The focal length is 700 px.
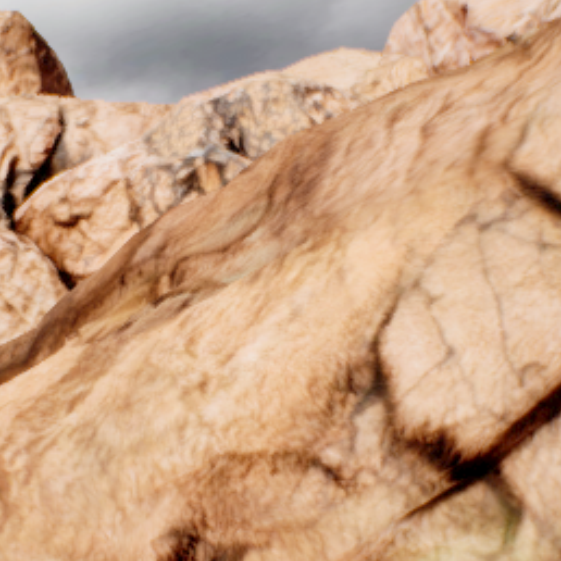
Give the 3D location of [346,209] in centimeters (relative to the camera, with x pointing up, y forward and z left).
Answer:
(74, 753, -66)

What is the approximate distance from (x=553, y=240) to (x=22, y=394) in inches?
195

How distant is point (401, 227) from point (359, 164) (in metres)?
2.02

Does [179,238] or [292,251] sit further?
[179,238]

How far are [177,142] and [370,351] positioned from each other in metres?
36.1

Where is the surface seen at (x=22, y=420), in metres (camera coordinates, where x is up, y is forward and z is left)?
(-1.26, 5.97, 2.32)

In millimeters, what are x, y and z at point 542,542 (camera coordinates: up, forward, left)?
(-2153, 5901, -2108)

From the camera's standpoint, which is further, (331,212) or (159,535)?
(331,212)

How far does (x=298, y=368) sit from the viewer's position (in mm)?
5942

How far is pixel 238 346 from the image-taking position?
237 inches

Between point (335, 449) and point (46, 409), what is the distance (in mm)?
2576

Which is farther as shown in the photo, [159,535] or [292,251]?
[292,251]

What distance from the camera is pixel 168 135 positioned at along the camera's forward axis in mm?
41041

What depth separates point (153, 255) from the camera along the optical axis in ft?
32.2

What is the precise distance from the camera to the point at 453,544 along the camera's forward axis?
19.9 ft

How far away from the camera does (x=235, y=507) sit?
603cm

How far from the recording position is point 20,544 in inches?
220

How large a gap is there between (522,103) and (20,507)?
6663mm

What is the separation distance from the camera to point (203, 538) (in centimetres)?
592

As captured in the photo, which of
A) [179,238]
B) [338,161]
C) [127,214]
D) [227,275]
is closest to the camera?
[227,275]

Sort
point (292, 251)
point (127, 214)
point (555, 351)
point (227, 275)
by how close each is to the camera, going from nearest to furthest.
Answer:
point (555, 351)
point (292, 251)
point (227, 275)
point (127, 214)

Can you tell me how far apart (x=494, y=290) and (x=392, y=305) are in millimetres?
876

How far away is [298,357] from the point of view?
19.6 ft
